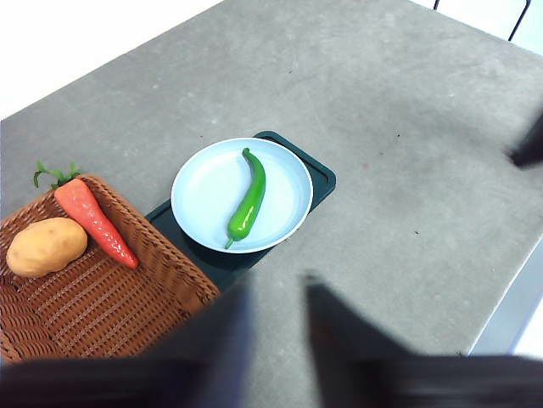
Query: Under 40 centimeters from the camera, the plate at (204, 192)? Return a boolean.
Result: false
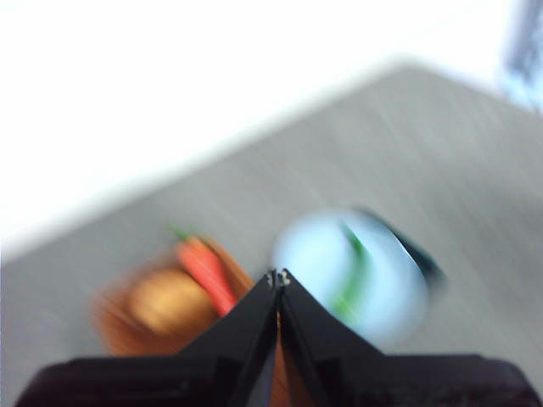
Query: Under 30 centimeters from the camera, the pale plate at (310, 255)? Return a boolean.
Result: false
